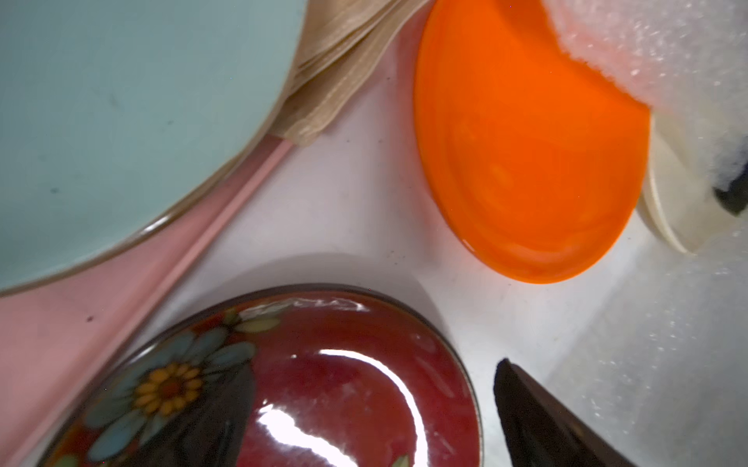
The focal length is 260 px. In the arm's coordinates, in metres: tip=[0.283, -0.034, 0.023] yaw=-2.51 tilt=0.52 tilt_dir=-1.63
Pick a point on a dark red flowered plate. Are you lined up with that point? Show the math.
Dark red flowered plate: at (344, 384)
Going straight down, the gripper lands at: (361, 358)
Gap right in the picture ≈ -0.007 m
Gap up in the picture ≈ -0.010 m
Picture right, in the arm's axes = (cos(yaw), sin(yaw)) = (cos(-2.51), sin(-2.51)) = (-0.807, -0.590)
Picture up, in the arm's axes = (-sin(yaw), cos(yaw)) = (0.590, -0.807)
Move = gap right · picture right + gap up · picture up = -0.007 · (-0.807, -0.590) + (-0.010) · (0.590, -0.807) = (0.000, 0.012) m
Goal = tip + move = (0.283, -0.034) + (0.000, 0.012) = (0.283, -0.022) m
Length of the move = √(0.000² + 0.012²) = 0.012 m
Lined up (within 0.02 m)? 0.012 < 0.02, so yes
